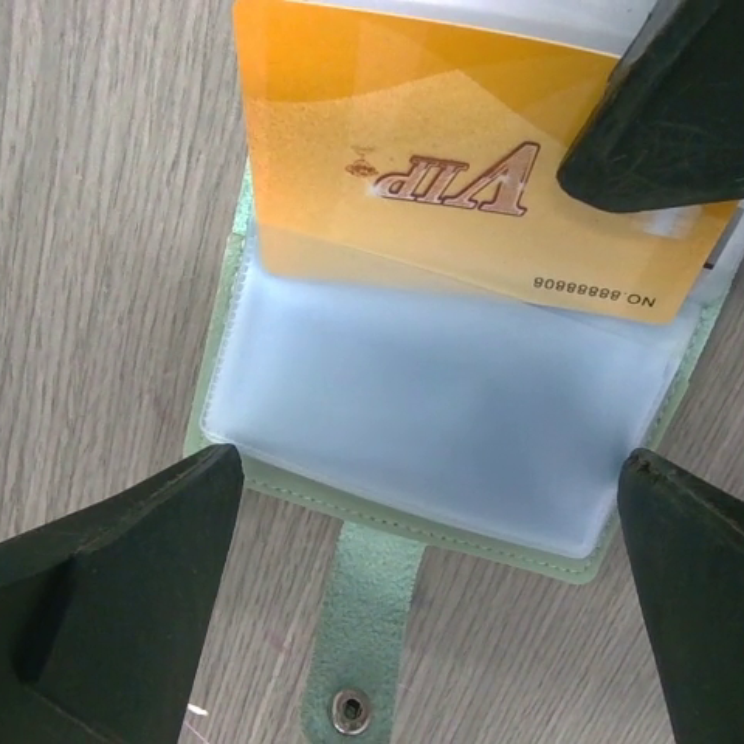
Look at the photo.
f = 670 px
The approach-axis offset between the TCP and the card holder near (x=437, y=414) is 1 centimetre.
